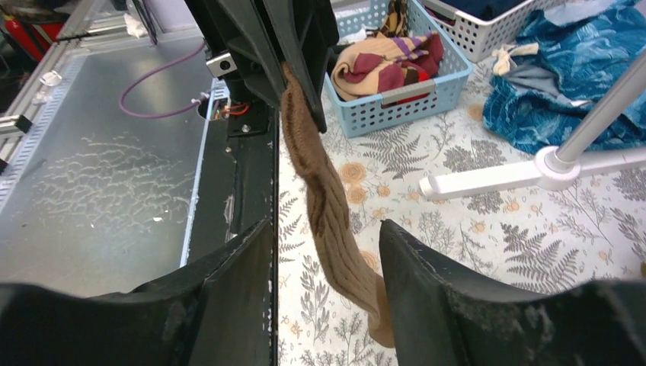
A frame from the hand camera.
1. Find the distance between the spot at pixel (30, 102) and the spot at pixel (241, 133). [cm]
approx 53.0 centimeters
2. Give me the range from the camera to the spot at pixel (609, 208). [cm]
Estimated at 42.4 centimeters.
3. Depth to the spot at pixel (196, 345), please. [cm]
Around 6.7 centimeters.
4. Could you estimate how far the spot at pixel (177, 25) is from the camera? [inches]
31.4 inches from the camera.
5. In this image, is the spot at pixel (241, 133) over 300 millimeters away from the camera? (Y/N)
Y.
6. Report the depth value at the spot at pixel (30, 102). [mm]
713 millimeters, roughly.
